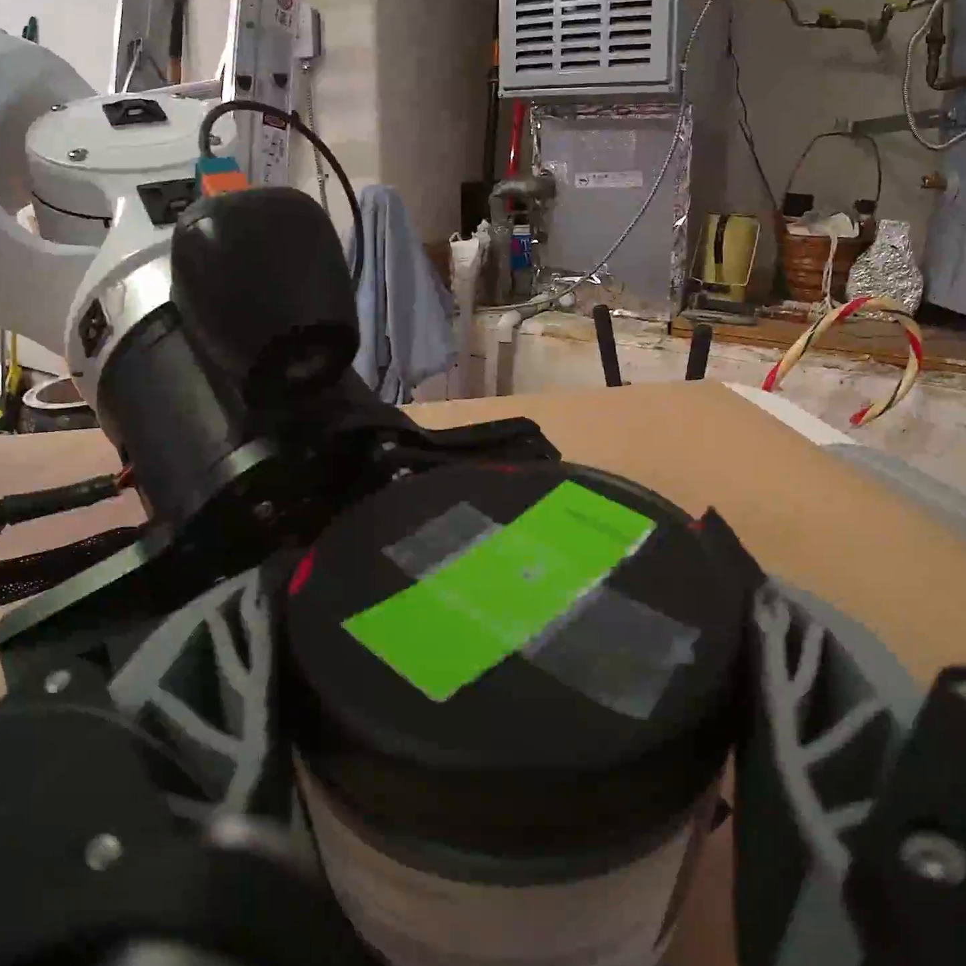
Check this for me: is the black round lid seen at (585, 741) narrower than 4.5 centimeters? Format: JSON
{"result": false}

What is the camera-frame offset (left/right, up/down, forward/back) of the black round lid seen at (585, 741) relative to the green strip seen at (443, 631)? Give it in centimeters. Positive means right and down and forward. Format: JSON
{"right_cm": 1.8, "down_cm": 0.8, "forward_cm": -1.4}

